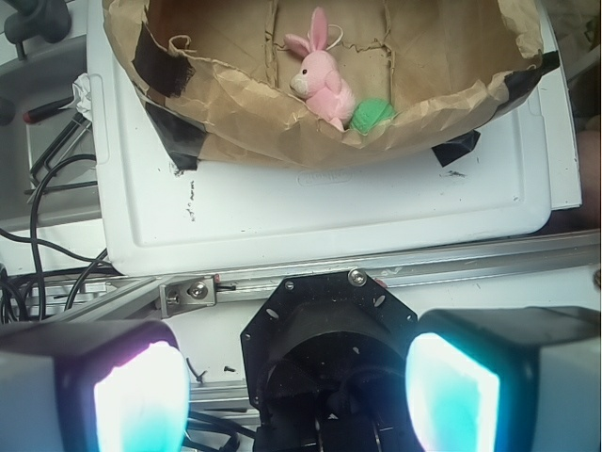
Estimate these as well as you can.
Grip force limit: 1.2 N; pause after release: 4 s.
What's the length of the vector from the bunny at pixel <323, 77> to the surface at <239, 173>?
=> 10.5 cm
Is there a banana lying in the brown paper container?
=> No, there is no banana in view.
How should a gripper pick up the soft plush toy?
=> Grip it gently around the body and lift it straight up clear of the paper edge.
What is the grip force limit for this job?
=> 1.2 N
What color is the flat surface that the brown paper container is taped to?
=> White
